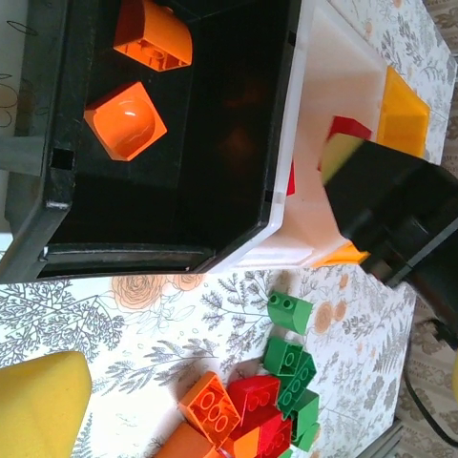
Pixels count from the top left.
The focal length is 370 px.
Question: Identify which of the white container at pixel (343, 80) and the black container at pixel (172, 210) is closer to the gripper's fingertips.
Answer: black container

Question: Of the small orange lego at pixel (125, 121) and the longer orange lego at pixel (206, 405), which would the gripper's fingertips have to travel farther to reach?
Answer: longer orange lego

